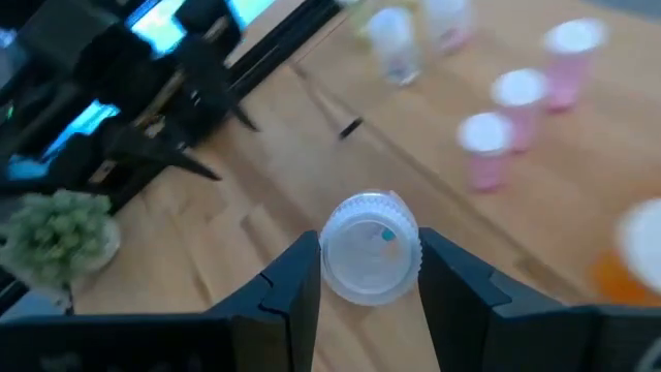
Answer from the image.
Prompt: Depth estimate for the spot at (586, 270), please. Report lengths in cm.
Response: ~19.7 centimeters

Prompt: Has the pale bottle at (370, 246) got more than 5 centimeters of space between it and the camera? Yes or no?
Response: yes

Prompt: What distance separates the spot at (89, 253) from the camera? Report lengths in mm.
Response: ~493 millimeters

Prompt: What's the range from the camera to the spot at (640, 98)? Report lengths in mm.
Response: ~228 millimeters

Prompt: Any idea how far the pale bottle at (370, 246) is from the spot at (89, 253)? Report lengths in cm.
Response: ~55.1 centimeters

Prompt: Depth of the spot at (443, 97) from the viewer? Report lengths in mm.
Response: ~292 millimeters

